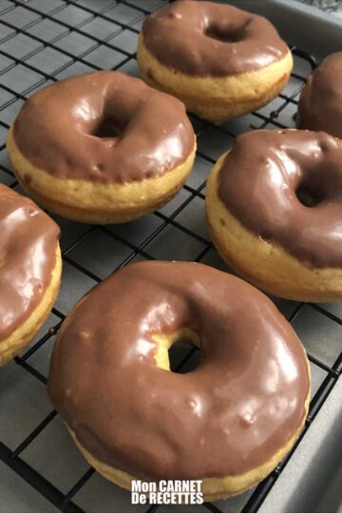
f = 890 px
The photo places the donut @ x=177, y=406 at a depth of 26.3 centimetres.
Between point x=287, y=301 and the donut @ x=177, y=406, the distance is 8.4 centimetres.
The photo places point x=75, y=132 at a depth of 32.9 centimetres.
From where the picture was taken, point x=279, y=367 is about 27.4 centimetres away.
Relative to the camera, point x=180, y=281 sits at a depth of 29.0 centimetres.
